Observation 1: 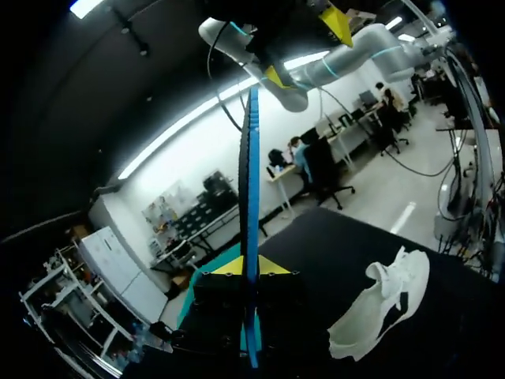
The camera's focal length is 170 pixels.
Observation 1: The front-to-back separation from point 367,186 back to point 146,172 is 103 centimeters.
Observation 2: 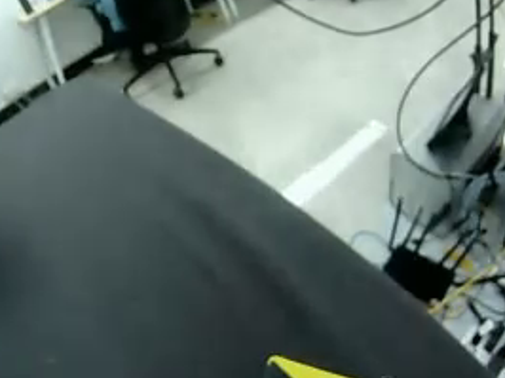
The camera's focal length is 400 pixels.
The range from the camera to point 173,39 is 218 centimeters.
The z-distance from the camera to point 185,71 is 253 centimeters.
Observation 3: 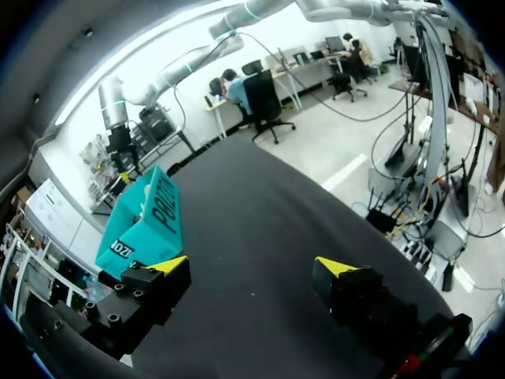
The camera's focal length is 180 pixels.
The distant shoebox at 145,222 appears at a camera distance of 37 centimeters.
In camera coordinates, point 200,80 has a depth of 254 centimeters.
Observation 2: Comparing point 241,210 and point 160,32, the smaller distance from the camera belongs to point 241,210.
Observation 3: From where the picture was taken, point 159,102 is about 245 centimeters away.
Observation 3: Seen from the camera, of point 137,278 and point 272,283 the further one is point 272,283.
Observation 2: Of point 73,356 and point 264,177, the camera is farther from point 264,177.
